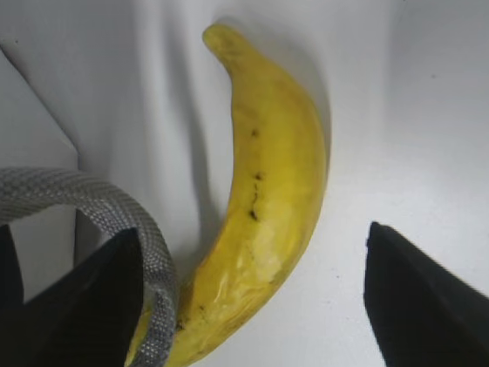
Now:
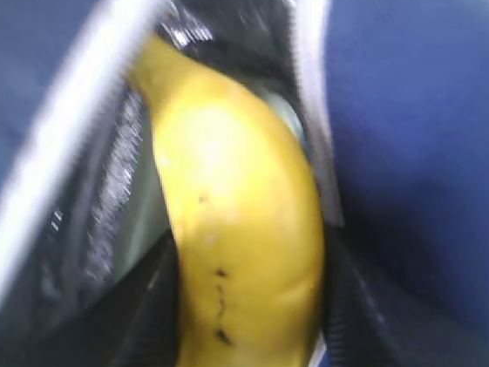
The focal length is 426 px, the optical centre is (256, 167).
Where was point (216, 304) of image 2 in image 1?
moved
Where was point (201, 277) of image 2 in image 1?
moved
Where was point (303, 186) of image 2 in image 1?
moved
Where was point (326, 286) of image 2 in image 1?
on the gripper
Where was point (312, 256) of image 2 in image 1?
moved
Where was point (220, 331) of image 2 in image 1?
moved
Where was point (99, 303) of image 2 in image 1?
on the gripper
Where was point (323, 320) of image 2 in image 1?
on the gripper
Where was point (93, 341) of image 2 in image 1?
on the gripper
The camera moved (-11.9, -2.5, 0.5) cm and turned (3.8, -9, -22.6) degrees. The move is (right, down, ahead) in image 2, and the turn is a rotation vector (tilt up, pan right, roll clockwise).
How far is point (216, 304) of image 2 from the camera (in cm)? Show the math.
Same point in image 1: it moved, so can't triangulate
Depth ≈ 9.2 cm
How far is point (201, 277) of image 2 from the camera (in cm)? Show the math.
Same point in image 1: it moved, so can't triangulate
Depth ≈ 9.2 cm
